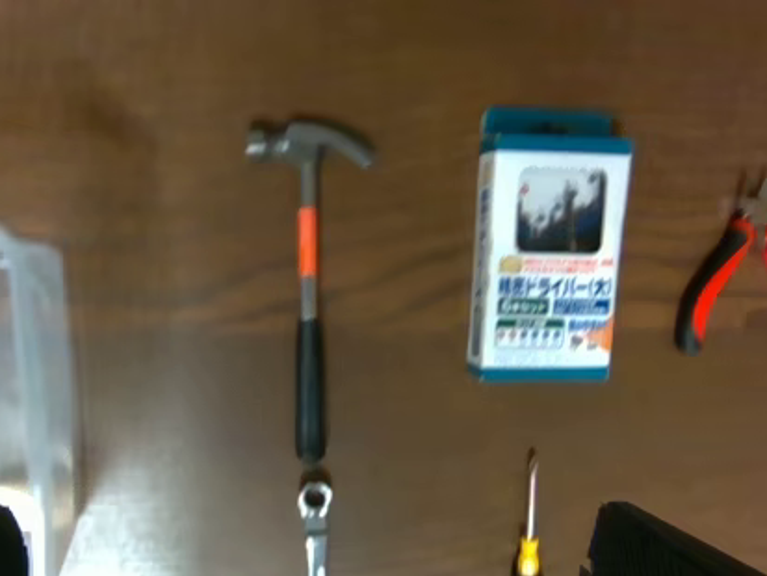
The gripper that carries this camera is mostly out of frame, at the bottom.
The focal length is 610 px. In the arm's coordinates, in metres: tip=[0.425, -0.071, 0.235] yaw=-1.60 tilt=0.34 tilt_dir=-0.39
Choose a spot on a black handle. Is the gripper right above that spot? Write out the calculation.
Black handle: at (311, 355)
Spot straight below the gripper: (243, 343)
Offset right in the image: about 0.037 m
Offset up in the image: about -0.005 m
Image right, in the arm's axes = (cos(yaw), sin(yaw)) = (cos(-1.60), sin(-1.60)) = (-0.029, -1.000)
Image up, in the arm's axes = (-sin(yaw), cos(yaw)) = (1.000, -0.029)
Move = offset right * image right + offset up * image up = 0.037 * (-0.029, -1.000) + (-0.005) * (1.000, -0.029) = (-0.006, -0.037) m
New position = tip + move = (0.425, -0.071) + (-0.006, -0.037) = (0.419, -0.108) m
Length of the move = sqrt((-0.006)^2 + (-0.037)^2) = 0.037 m
Lined up (within 0.02 m)? 0.037 >= 0.02, so no
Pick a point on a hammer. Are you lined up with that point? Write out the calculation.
Hammer: at (294, 145)
Spot straight below the gripper: (243, 343)
Offset right in the image: about 0.027 m
Offset up in the image: about 0.107 m
Image right, in the arm's axes = (cos(yaw), sin(yaw)) = (cos(-1.60), sin(-1.60)) = (-0.029, -1.000)
Image up, in the arm's axes = (-sin(yaw), cos(yaw)) = (1.000, -0.029)
Move = offset right * image right + offset up * image up = 0.027 * (-0.029, -1.000) + 0.107 * (1.000, -0.029) = (0.106, -0.030) m
New position = tip + move = (0.425, -0.071) + (0.106, -0.030) = (0.531, -0.101) m
Length of the move = sqrt(0.106^2 + (-0.030)^2) = 0.110 m
Lined up (within 0.02 m)? 0.110 >= 0.02, so no
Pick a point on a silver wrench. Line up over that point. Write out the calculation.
Silver wrench: at (314, 495)
Spot straight below the gripper: (243, 343)
Offset right in the image: about 0.042 m
Offset up in the image: about -0.089 m
Image right, in the arm's axes = (cos(yaw), sin(yaw)) = (cos(-1.60), sin(-1.60)) = (-0.029, -1.000)
Image up, in the arm's axes = (-sin(yaw), cos(yaw)) = (1.000, -0.029)
Move = offset right * image right + offset up * image up = 0.042 * (-0.029, -1.000) + (-0.089) * (1.000, -0.029) = (-0.090, -0.039) m
New position = tip + move = (0.425, -0.071) + (-0.090, -0.039) = (0.335, -0.110) m
Length of the move = sqrt((-0.090)^2 + (-0.039)^2) = 0.098 m
Lined up already (within 0.02 m)? 0.098 >= 0.02, so no
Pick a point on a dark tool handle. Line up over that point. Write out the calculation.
Dark tool handle: at (728, 253)
Spot straight below the gripper: (243, 343)
Offset right in the image: about 0.281 m
Offset up in the image: about 0.053 m
Image right, in the arm's axes = (cos(yaw), sin(yaw)) = (cos(-1.60), sin(-1.60)) = (-0.029, -1.000)
Image up, in the arm's axes = (-sin(yaw), cos(yaw)) = (1.000, -0.029)
Move = offset right * image right + offset up * image up = 0.281 * (-0.029, -1.000) + 0.053 * (1.000, -0.029) = (0.045, -0.283) m
New position = tip + move = (0.425, -0.071) + (0.045, -0.283) = (0.470, -0.354) m
Length of the move = sqrt(0.045^2 + (-0.283)^2) = 0.287 m
Lined up already (within 0.02 m)? 0.287 >= 0.02, so no
